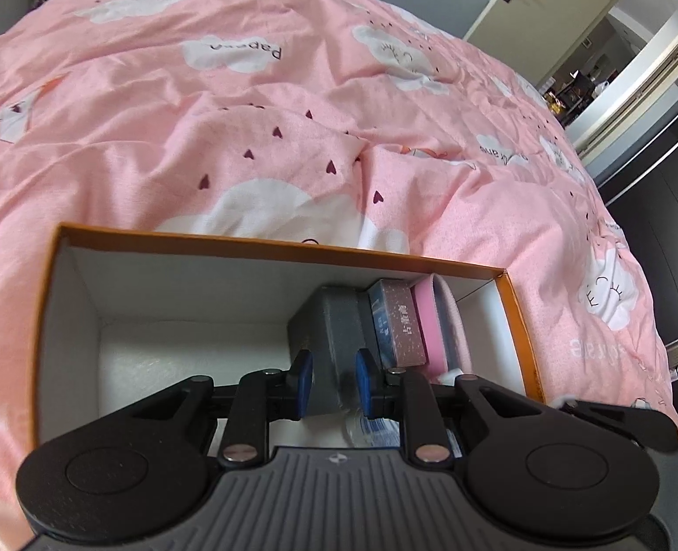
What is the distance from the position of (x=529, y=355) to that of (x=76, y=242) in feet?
0.96

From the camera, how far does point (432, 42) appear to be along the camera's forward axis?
2.447ft

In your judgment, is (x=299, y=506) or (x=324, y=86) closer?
(x=299, y=506)

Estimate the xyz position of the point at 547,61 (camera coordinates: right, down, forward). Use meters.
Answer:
(1.477, -1.517, 1.588)

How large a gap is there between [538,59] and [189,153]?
2464 millimetres

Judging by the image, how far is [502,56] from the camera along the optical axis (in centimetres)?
159.4

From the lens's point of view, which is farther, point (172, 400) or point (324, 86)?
point (324, 86)

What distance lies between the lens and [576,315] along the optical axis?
25.7 cm

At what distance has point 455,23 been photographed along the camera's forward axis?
4.708 ft

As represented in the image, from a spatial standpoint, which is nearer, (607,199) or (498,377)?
(498,377)

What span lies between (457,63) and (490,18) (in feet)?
4.18

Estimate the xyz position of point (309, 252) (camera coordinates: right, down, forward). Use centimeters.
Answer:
(-1.5, -1.1, 16.5)

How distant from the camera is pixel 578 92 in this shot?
9.397 ft

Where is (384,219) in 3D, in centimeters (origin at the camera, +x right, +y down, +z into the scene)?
(4.2, -5.2, 30.0)

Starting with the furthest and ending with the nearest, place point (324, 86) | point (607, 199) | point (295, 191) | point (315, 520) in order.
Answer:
point (607, 199) > point (324, 86) > point (295, 191) > point (315, 520)

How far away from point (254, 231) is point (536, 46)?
2382 millimetres

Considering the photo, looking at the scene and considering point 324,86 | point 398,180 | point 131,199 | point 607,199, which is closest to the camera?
point 131,199

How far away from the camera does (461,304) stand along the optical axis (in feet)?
0.92

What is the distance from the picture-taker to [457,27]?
1.46 m

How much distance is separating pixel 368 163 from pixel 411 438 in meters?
0.31

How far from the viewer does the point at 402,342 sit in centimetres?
19.4

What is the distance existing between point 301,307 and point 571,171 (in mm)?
865

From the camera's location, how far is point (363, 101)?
1.384 ft
